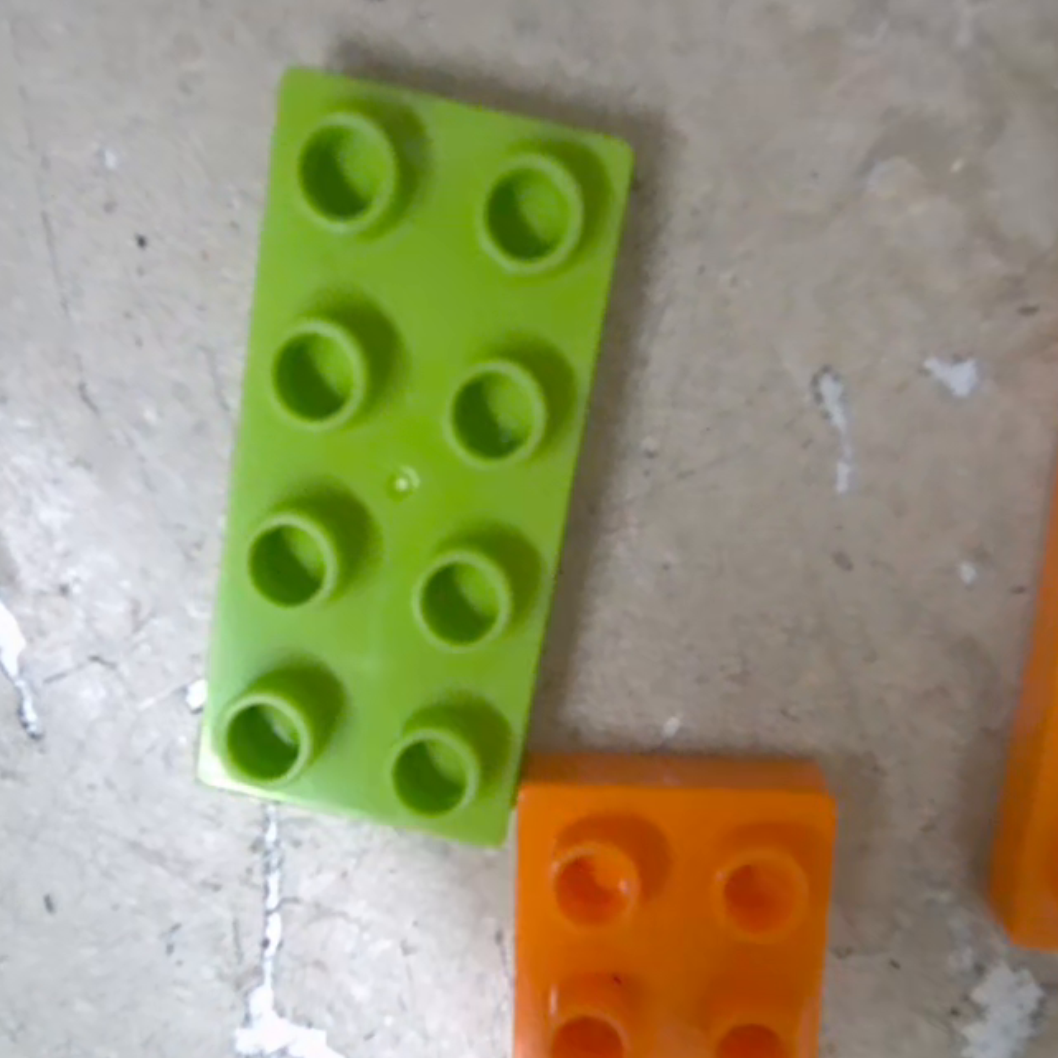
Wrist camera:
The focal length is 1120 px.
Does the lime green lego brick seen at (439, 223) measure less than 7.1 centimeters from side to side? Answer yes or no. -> Yes.
